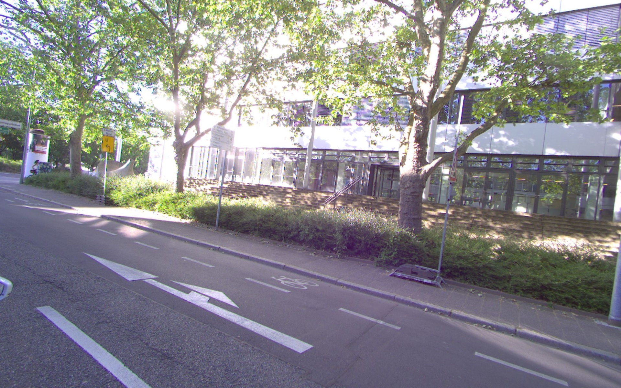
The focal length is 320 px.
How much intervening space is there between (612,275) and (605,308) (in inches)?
34.9

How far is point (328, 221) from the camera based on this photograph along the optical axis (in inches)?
381

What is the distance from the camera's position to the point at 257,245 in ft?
31.2

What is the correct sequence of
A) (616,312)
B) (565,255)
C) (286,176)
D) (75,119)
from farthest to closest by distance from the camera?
1. (286,176)
2. (75,119)
3. (565,255)
4. (616,312)

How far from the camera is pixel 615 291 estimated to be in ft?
19.3

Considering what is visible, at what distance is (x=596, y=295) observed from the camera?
632 centimetres

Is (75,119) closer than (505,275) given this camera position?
No

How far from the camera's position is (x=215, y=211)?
1210cm

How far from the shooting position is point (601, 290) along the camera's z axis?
6369 millimetres

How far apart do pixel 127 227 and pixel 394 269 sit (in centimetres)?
860

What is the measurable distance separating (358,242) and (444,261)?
2267 mm

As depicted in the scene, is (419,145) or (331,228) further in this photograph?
(331,228)

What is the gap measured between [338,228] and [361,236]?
669 mm

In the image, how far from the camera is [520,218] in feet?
45.5

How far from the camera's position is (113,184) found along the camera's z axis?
15.8 metres

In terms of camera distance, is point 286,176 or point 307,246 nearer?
point 307,246

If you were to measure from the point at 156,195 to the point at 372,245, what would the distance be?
10464 mm

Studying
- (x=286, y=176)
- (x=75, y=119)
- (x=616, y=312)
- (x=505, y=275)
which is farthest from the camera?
(x=286, y=176)

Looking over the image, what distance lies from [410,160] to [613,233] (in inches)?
373

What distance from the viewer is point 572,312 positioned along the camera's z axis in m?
6.21

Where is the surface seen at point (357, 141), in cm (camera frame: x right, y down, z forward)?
(325, -427, 2295)

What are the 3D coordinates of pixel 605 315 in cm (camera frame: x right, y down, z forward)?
(554, 205, 603)

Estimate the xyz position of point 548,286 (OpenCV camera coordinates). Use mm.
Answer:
(4926, 1682, 6640)
